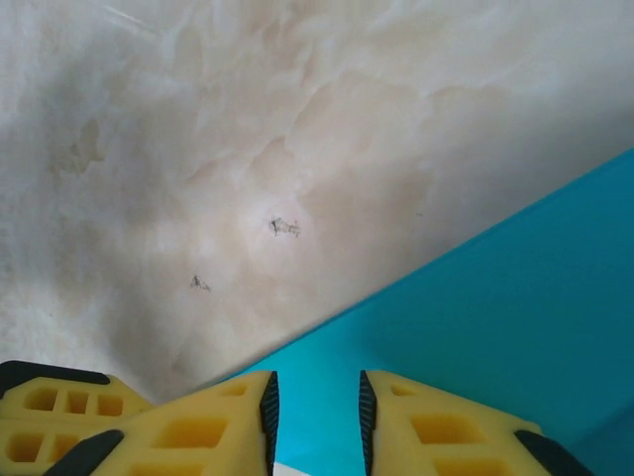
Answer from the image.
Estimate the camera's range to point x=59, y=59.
24.7 centimeters.
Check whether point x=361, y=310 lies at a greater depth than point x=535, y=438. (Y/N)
Y.
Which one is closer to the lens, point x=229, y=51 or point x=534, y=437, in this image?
Point x=534, y=437, by the look of it.
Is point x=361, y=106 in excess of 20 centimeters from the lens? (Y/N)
N.
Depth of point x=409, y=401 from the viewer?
Around 7.3 centimeters.
